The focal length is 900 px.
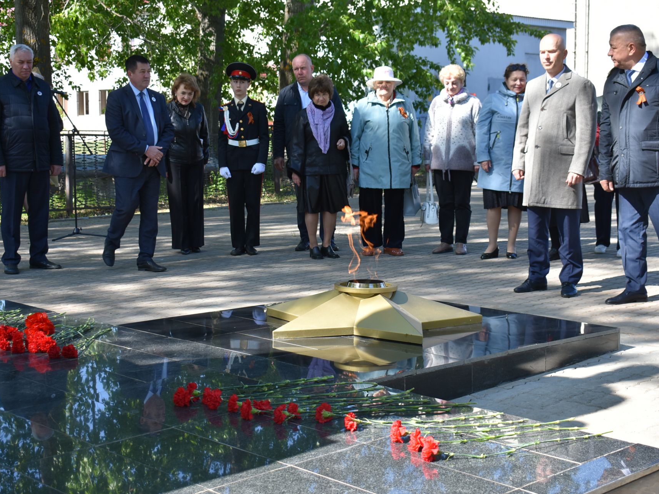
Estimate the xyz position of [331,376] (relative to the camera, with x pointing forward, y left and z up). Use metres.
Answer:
(4.73, -0.01, -0.68)

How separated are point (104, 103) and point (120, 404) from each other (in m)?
45.6

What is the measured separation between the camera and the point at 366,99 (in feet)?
35.0

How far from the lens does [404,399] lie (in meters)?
4.21

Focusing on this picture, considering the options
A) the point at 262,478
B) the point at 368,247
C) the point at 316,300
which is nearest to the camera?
the point at 262,478

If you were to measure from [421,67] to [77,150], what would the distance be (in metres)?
10.2

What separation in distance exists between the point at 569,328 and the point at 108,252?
18.8 ft

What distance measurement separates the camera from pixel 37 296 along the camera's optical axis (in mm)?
8231

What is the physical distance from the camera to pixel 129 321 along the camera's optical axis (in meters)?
7.00

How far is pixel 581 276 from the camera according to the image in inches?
318

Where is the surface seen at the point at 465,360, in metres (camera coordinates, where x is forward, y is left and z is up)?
(5.13, -0.77, -0.64)

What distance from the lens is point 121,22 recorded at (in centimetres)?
2217

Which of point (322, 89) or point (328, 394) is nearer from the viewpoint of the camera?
point (328, 394)

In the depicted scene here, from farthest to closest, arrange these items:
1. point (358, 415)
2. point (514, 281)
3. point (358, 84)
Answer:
1. point (358, 84)
2. point (514, 281)
3. point (358, 415)

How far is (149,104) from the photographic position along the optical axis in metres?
9.71

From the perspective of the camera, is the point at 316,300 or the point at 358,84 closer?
the point at 316,300

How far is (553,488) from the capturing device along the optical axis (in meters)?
3.12

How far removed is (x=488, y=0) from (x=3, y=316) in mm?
20386

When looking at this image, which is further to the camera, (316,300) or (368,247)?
(368,247)

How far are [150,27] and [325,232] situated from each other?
14.9m

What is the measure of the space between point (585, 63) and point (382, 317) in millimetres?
24247

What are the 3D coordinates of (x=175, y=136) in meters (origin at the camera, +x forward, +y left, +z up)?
(10.89, 1.87, 1.33)

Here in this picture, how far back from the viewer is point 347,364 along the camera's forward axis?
5087mm
